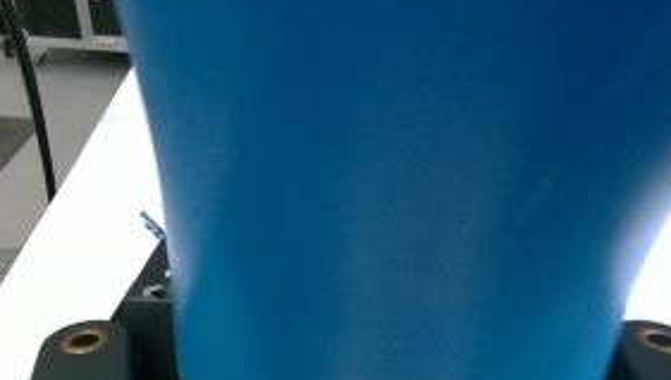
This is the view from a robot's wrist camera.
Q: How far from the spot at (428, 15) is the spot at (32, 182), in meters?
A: about 1.556 m
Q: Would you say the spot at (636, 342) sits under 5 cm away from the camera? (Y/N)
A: N
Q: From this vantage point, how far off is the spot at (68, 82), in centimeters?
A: about 182.4 cm
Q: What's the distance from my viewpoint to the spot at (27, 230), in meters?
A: about 1.198 m
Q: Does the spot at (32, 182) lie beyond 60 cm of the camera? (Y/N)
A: Y
